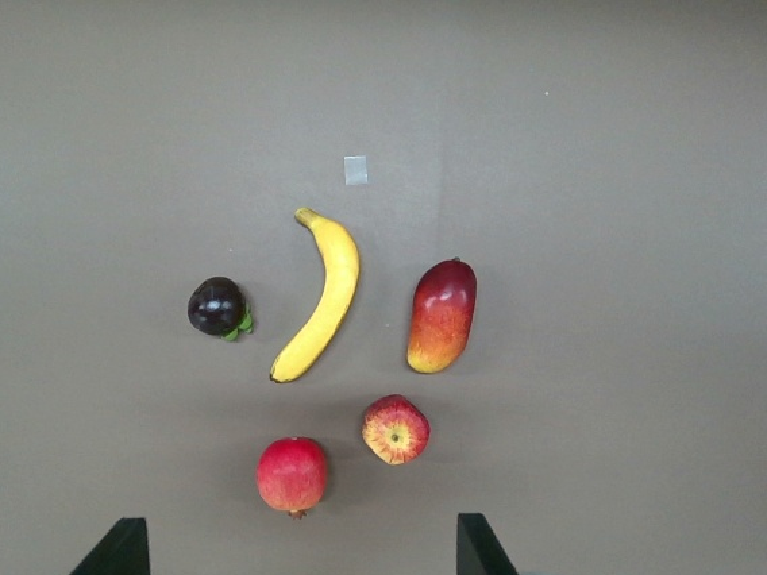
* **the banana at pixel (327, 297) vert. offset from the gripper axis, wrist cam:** up: 6.2 centimetres
